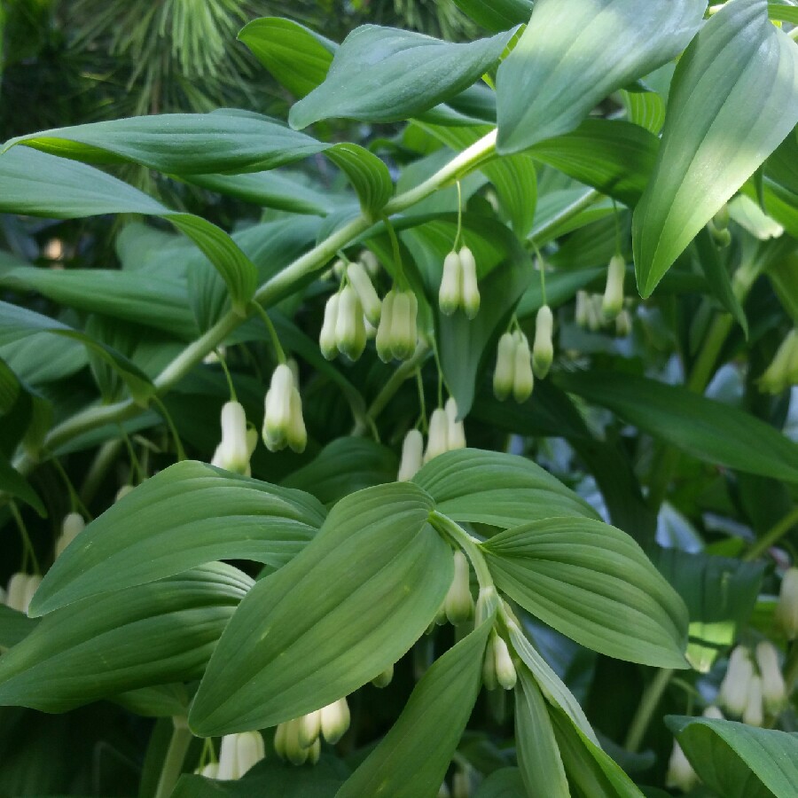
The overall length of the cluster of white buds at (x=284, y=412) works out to 2.1 cm.
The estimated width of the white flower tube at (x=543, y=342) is 0.5 cm.
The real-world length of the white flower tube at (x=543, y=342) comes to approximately 2.0 cm.
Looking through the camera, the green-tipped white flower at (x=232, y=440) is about 35.1 cm away.
